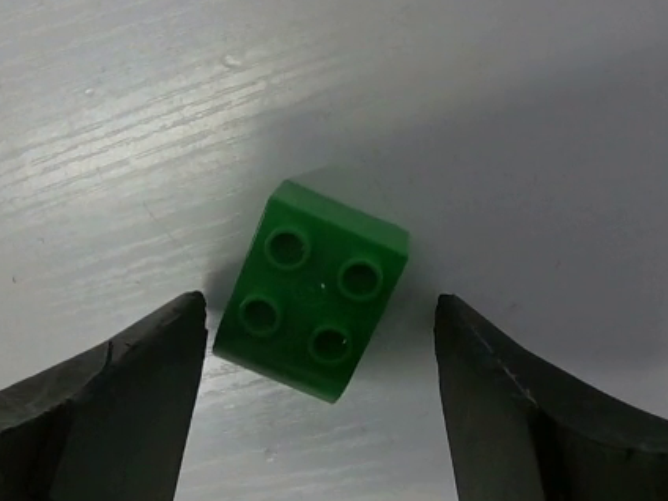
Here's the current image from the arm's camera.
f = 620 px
Depth to the green four-stud lego at (x=314, y=290), please.
1. 5 inches
2. 1 inch
3. 2 inches
Answer:
1.
Depth to the spot at (x=82, y=65), please. Answer in inches. No need to be exact.
Answer:
5 inches
Depth to the spot at (x=237, y=468), please.
1. 7 inches
2. 4 inches
3. 2 inches
Answer:
1.
